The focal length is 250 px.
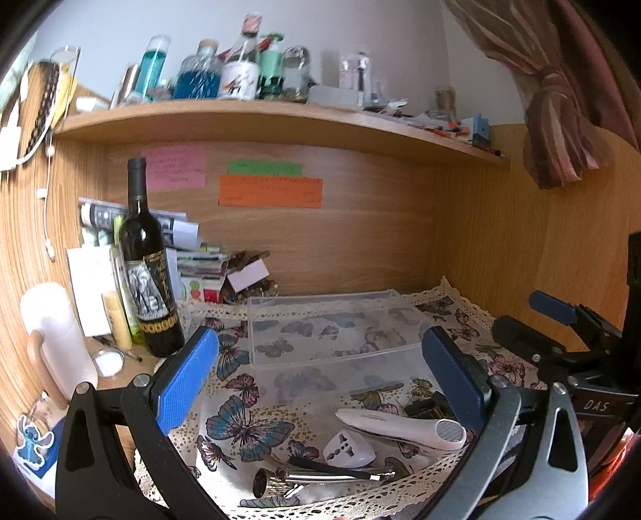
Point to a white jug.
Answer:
(56, 344)

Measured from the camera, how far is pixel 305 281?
53.6 cm

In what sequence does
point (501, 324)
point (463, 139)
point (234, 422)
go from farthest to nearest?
1. point (463, 139)
2. point (234, 422)
3. point (501, 324)

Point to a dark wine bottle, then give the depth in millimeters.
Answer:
[148,272], 260 millimeters

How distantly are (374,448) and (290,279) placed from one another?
38.1 cm

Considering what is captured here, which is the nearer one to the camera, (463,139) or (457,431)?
(457,431)

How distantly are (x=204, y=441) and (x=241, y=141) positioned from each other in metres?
0.466

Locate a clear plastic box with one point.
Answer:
[332,332]

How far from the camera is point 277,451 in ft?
0.624

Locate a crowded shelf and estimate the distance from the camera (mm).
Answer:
(260, 120), 262 mm

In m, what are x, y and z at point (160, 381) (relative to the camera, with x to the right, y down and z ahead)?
(-0.055, 0.042, 0.064)

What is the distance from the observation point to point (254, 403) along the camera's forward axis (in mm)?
249

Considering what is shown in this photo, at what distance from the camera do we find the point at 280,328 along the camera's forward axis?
0.412 m

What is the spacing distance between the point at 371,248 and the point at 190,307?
401mm

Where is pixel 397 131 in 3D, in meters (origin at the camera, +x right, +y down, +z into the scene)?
(0.097, -0.163, 0.273)

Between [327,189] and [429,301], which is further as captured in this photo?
[429,301]

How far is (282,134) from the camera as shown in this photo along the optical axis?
1.152 feet

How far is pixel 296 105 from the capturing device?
23.2 centimetres

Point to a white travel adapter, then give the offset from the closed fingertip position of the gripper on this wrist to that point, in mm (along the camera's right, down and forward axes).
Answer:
[348,450], offset (24, 133, 36)

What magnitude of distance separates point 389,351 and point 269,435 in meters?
0.165

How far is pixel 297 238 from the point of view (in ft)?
1.651

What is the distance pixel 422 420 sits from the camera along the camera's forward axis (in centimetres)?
20.3
